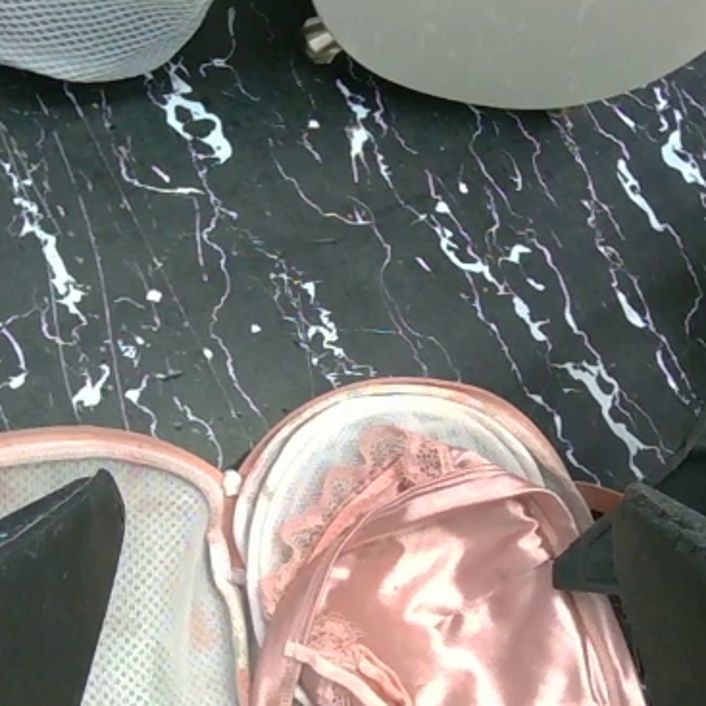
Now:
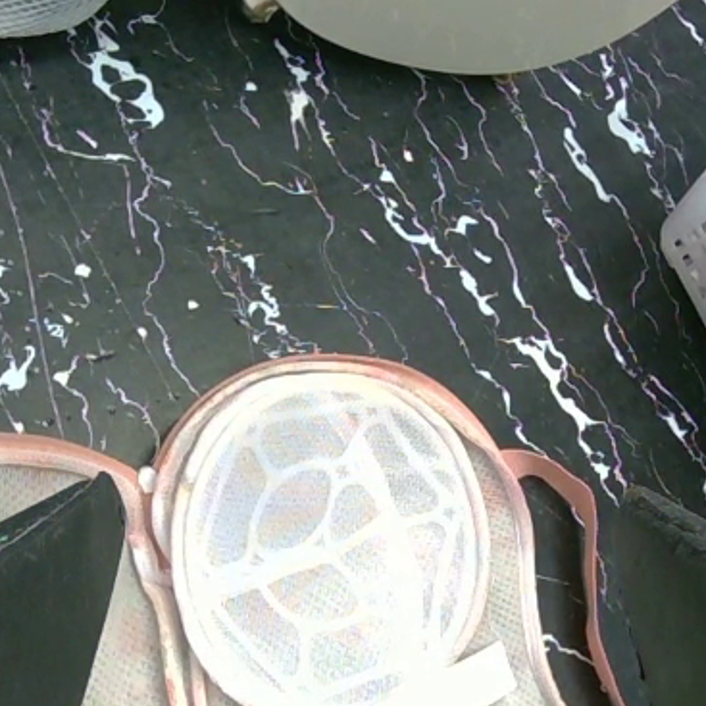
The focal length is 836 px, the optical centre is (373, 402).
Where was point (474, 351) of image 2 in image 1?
[526, 375]
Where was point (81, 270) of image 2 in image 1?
[153, 295]
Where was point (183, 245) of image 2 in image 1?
[247, 272]
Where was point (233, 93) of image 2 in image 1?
[297, 130]
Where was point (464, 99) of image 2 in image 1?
[519, 133]
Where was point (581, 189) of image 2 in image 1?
[635, 218]
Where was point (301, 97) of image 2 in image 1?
[360, 133]
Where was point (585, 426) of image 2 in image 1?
[637, 450]
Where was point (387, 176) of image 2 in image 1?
[443, 206]
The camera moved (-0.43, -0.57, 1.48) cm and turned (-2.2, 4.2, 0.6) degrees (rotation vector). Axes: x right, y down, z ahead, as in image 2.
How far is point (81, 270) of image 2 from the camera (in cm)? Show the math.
In image 1: (153, 295)
Lens distortion: small
Corrected for the turn = (153, 295) rotated by (2.2, -4.2, -0.6) degrees = (83, 262)
Shift in y = 262 − 270 = -8 px, too small to triangulate
Depth ≈ 35.5 cm
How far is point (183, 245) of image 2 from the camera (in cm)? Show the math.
In image 1: (247, 272)
Lens distortion: small
Corrected for the turn = (247, 272) rotated by (2.2, -4.2, -0.6) degrees = (181, 239)
Shift in y = 239 − 245 = -6 px, too small to triangulate
Depth ≈ 37.8 cm
